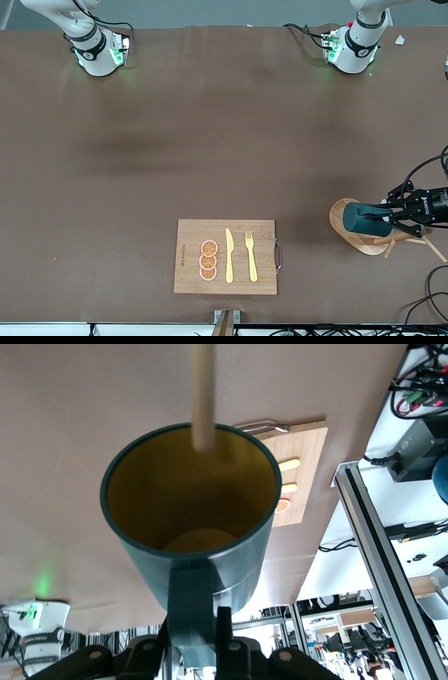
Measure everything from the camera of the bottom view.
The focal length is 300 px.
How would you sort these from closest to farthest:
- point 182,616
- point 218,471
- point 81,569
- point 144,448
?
point 182,616
point 144,448
point 218,471
point 81,569

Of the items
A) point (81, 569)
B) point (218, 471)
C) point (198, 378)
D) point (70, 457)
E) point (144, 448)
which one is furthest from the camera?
point (81, 569)

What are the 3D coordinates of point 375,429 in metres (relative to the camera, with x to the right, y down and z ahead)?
(0.271, -0.147, 0.541)

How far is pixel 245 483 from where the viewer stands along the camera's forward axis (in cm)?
17.3

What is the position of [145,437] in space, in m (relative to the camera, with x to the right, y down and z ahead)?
(-0.040, -0.038, 0.154)

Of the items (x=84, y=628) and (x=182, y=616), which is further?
(x=84, y=628)

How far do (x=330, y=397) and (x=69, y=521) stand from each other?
55.8 centimetres

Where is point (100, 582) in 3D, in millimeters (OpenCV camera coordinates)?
(-415, 238, 982)

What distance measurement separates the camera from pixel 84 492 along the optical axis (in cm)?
56.0

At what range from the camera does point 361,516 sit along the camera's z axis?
1.820 feet

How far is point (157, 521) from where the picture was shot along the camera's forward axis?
0.192 meters

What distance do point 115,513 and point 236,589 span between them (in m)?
0.069

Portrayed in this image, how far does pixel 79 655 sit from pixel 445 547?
1.442 metres

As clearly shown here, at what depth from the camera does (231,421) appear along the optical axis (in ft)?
1.525

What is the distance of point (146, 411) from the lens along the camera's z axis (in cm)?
42.3

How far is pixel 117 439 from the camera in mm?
460

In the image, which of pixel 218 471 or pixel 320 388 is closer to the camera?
pixel 218 471

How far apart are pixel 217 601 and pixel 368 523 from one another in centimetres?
47.9

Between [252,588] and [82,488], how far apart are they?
0.478 m

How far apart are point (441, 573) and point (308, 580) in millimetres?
747

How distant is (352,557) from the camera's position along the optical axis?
1112mm

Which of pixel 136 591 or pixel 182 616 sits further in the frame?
pixel 136 591

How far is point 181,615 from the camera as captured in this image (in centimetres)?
11.2
